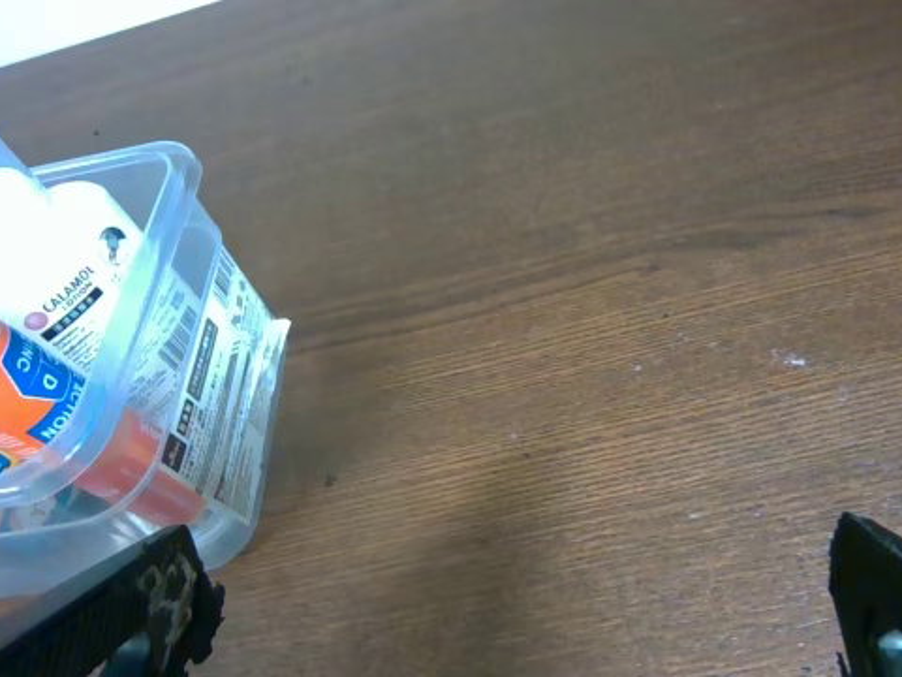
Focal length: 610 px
Q: the white bottle less than 40cm from the end effector fingertips
Answer yes or no.
A: Yes.
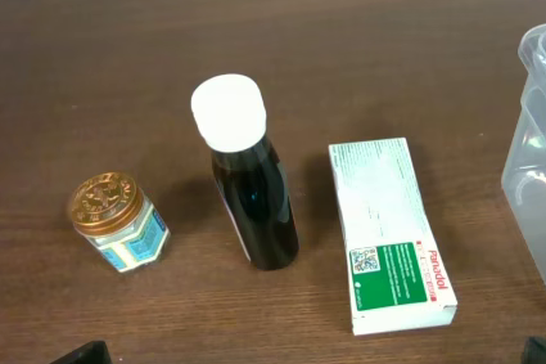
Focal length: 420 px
Q: the white-and-green carton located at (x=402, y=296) less than 5cm from the end effector fingertips
Answer yes or no.
A: No.
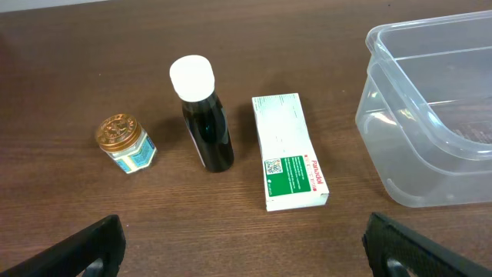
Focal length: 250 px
Q: the small jar located at (x=121, y=138) less than 40cm from the end effector fingertips
Answer yes or no.
A: Yes.
